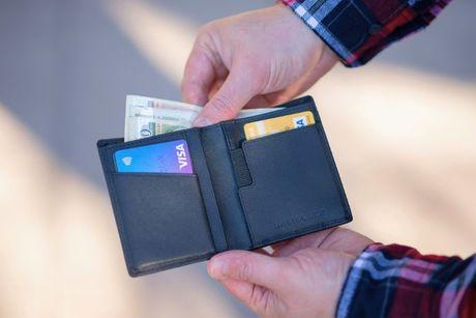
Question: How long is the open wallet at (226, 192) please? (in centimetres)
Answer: Approx. 16.2 cm

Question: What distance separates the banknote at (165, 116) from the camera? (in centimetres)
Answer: Approx. 57.9 cm

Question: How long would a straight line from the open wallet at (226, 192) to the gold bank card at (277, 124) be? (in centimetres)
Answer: Approx. 6.5 cm

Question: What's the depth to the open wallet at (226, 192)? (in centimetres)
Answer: Approx. 55.0 cm

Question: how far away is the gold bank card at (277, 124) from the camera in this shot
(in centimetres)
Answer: Approx. 56.7 cm

